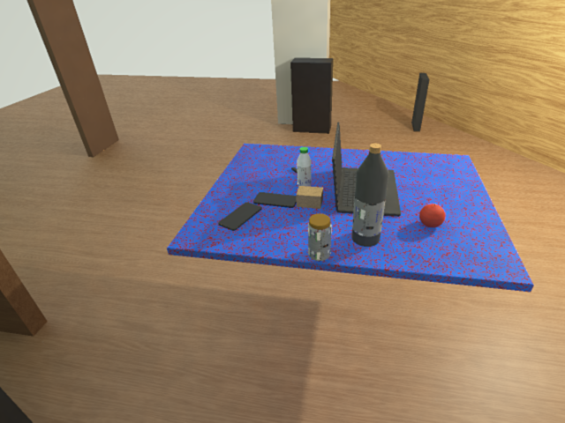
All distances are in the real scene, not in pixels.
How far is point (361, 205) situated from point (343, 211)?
0.716ft

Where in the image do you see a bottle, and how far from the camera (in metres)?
[370, 198], 0.964 metres

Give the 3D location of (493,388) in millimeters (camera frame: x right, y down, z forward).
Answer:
(859, 719, 1390)

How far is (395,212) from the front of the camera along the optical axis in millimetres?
1178

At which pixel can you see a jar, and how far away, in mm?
[320,237], 964 mm

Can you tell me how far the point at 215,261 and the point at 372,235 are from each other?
4.221 ft

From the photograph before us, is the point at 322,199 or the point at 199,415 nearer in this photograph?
the point at 322,199

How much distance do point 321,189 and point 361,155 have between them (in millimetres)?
427

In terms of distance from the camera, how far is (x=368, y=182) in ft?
3.080

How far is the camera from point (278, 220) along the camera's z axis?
119.5 centimetres

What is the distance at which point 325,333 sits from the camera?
65.27 inches

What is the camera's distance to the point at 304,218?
1196mm

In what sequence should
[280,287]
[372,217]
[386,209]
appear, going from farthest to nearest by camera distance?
[280,287]
[386,209]
[372,217]

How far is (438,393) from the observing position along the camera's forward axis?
1390 millimetres

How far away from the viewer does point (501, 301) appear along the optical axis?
174.3 cm

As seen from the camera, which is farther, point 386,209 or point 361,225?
point 386,209

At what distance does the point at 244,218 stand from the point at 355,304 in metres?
0.893

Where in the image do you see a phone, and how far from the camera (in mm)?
(275,199), 1290 mm

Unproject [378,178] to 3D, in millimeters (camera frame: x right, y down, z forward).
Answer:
(255, -88, 929)

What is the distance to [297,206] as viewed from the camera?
125.7 centimetres

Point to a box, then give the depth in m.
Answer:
(309, 196), 1.222 m
